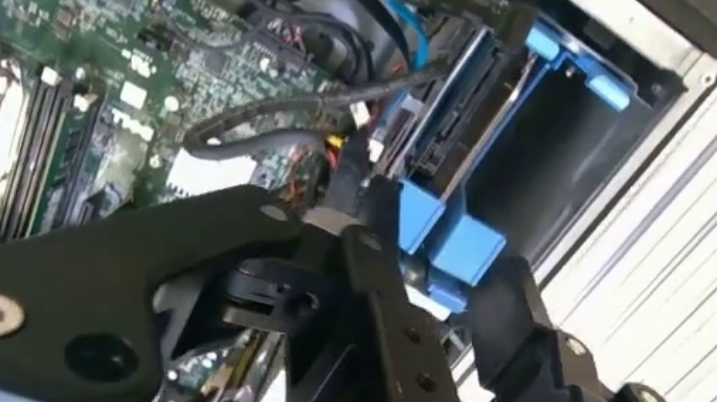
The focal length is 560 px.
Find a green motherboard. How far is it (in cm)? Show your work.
Position in the image: (116, 88)
Edges: (22, 82), (330, 77)
Apparent size = sqrt((330 - 22)^2 + (82 - 77)^2) = 308 px
Real size: about 18.4 cm
Distance from the camera = focal length * real size / apparent size = 560 * 18.4 / 308 = 33.5 cm
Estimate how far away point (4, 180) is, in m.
0.36
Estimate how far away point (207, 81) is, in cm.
33.1
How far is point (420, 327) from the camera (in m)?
0.09
